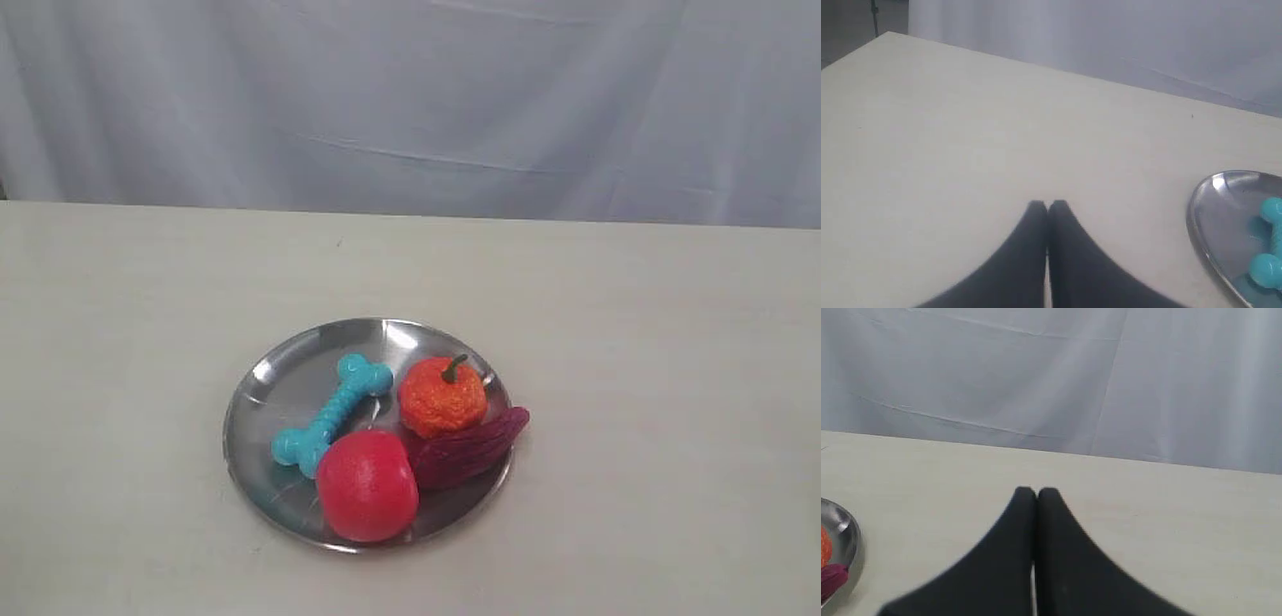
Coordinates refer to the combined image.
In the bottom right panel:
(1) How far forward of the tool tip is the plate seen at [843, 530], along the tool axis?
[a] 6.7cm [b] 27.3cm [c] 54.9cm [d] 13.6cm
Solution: [b]
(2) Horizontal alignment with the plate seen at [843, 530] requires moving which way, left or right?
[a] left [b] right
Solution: [a]
